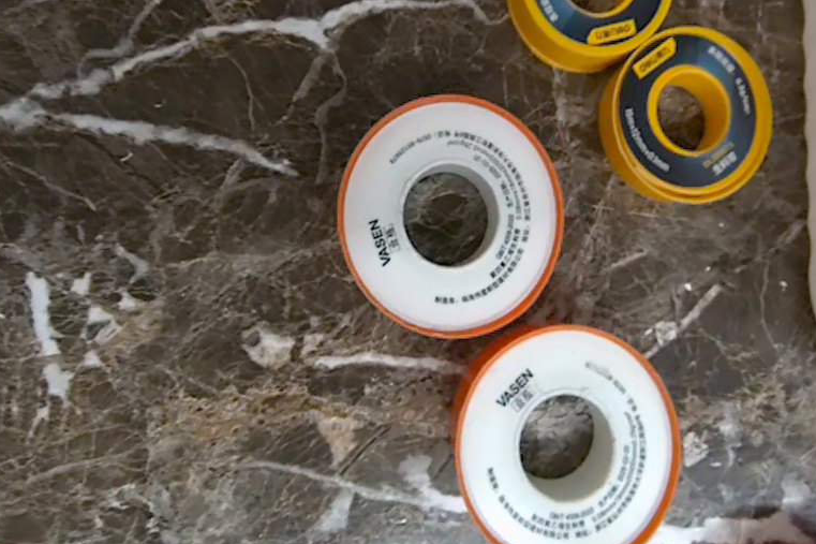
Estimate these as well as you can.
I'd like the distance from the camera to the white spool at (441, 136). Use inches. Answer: 9.1 inches.
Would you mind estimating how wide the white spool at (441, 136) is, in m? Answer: It measures about 0.070 metres.
